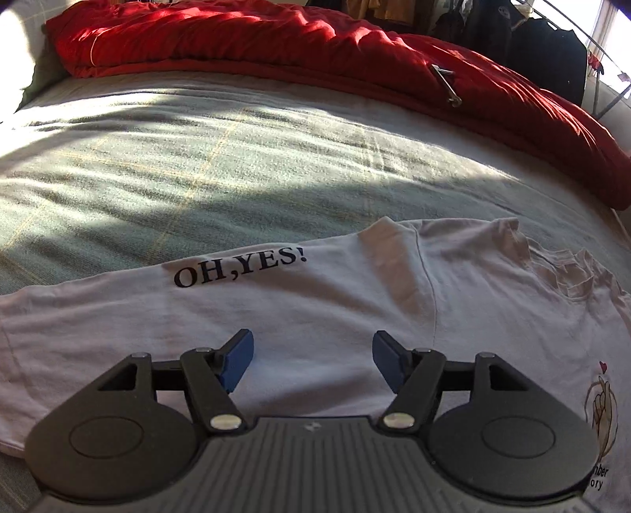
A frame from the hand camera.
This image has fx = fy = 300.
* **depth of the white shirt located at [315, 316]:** 17.9 cm.
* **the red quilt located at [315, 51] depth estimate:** 43.8 cm.
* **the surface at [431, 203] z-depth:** 28.5 cm.
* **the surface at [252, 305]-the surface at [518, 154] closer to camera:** The surface at [252, 305].
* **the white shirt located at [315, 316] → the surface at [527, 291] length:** 20.7 cm.
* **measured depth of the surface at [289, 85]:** 44.4 cm.
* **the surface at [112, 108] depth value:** 32.5 cm.
